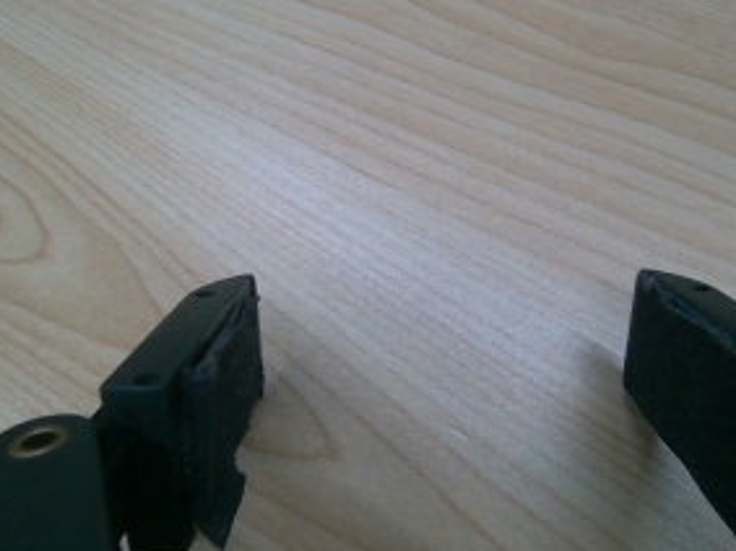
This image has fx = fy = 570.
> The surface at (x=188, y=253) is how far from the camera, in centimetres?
about 12.6 cm
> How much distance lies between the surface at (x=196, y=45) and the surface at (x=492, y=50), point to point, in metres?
about 0.081 m
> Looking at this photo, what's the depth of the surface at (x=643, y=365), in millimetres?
about 85 mm
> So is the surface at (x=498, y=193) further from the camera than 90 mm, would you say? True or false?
true
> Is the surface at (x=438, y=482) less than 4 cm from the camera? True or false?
false
